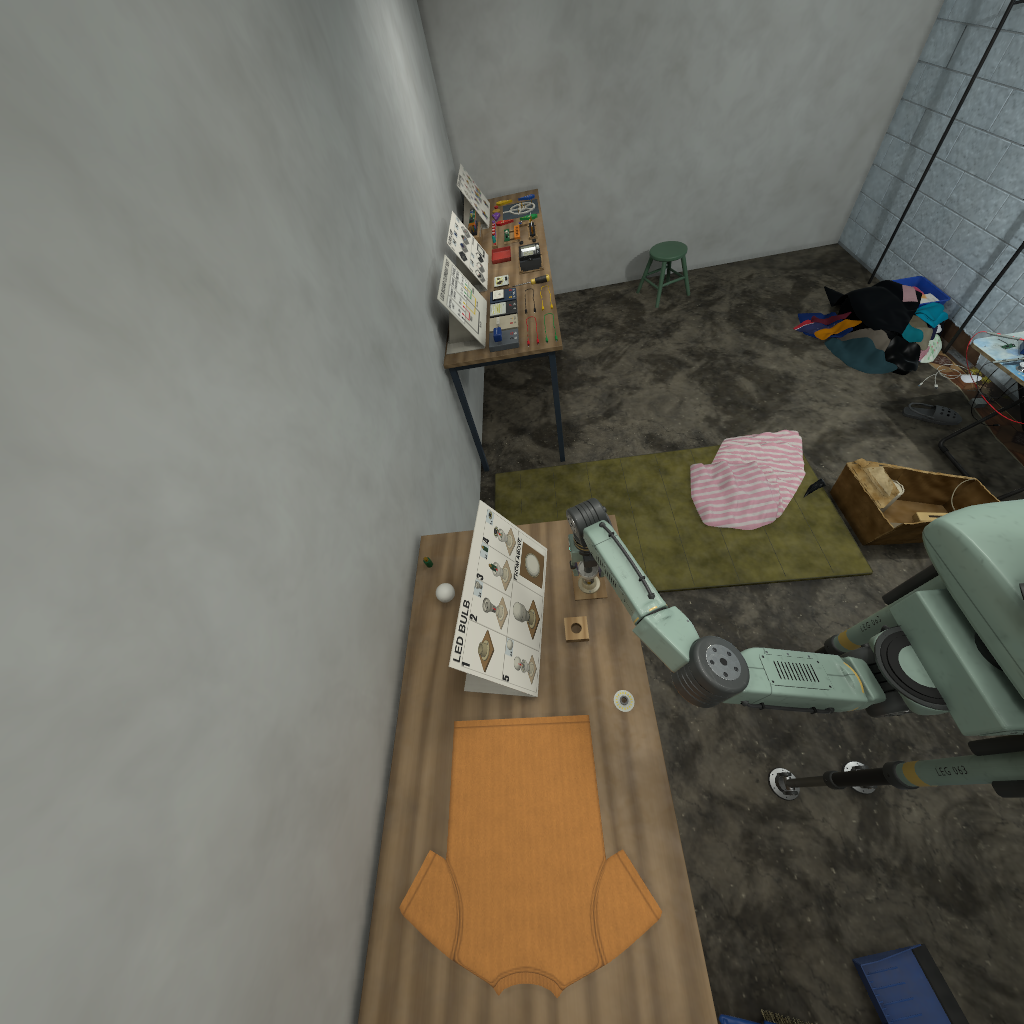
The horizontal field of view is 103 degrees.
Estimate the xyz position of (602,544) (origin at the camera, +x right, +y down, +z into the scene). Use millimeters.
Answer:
(178, 64, 789)

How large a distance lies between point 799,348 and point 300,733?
132.93 inches

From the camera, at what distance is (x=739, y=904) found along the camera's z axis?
1.292 metres

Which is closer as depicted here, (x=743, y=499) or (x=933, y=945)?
(x=933, y=945)

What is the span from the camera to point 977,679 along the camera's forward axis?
0.571 meters

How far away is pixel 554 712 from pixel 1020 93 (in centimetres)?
367.5

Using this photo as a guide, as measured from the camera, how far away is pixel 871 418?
226.8cm

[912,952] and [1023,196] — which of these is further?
[1023,196]

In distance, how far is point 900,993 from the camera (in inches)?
44.84

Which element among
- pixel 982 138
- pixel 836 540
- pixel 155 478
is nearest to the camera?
pixel 155 478

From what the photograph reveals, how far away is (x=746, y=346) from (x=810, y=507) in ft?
4.539

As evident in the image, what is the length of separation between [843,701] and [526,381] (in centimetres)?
268.5

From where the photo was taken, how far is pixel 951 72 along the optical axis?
229.6cm

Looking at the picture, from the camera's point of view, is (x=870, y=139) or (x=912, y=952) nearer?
(x=912, y=952)

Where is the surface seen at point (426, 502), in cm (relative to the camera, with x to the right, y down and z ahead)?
(-31.3, -3.5, 146.9)

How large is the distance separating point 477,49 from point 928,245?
3.055m

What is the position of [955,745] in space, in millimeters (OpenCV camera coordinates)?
(1572, 828, 1421)

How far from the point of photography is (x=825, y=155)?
2.846 metres

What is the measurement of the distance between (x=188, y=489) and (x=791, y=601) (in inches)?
84.16

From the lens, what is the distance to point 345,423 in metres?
0.962

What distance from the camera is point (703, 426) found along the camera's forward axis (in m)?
2.445

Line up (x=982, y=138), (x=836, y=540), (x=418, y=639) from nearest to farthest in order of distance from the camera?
1. (x=418, y=639)
2. (x=836, y=540)
3. (x=982, y=138)

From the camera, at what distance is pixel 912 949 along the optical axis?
117.8 centimetres
